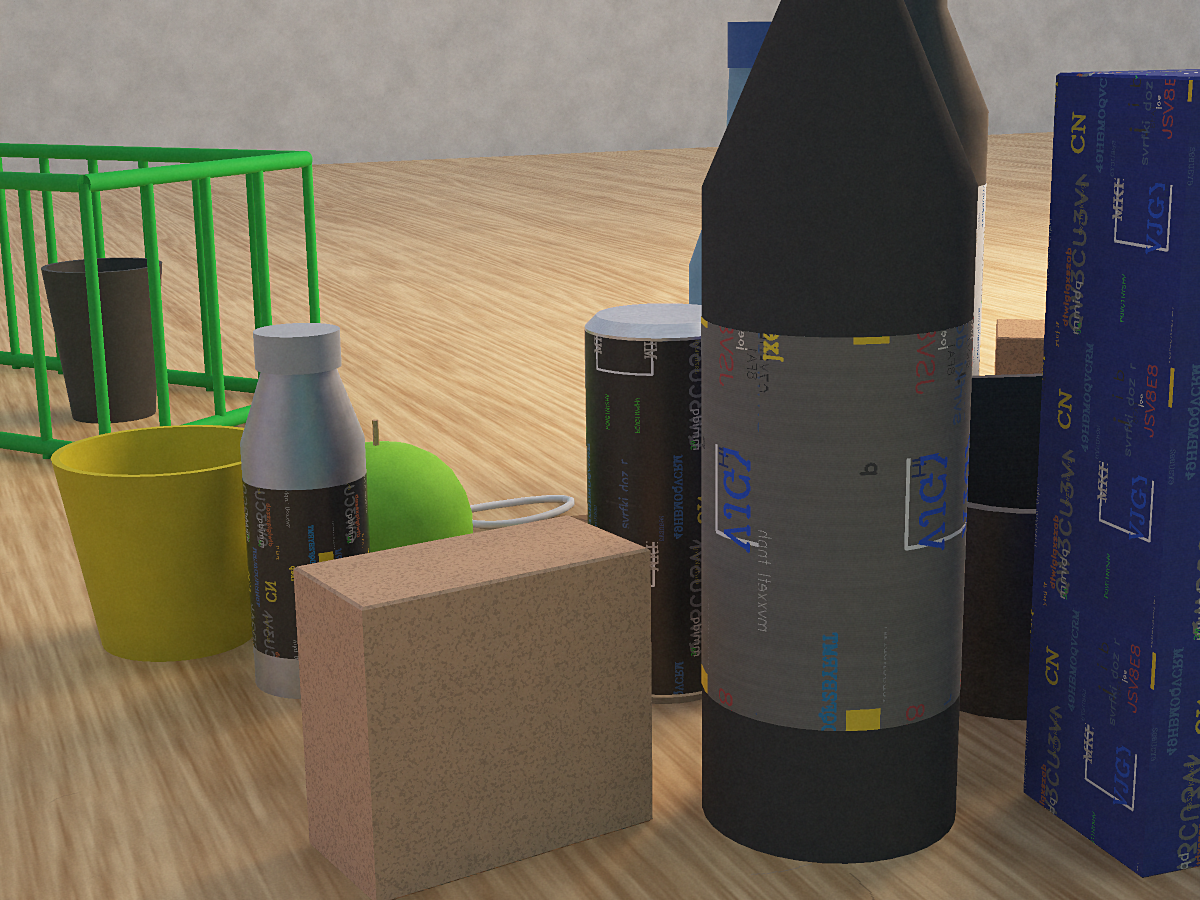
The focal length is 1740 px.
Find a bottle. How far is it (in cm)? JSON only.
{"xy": [297, 485], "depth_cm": 59.8}
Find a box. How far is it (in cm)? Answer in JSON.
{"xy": [474, 701], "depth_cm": 47.4}
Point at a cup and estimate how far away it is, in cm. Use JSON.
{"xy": [118, 336], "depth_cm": 104.5}
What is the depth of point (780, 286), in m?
0.456
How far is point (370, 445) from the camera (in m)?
0.695
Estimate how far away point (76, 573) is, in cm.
76.5
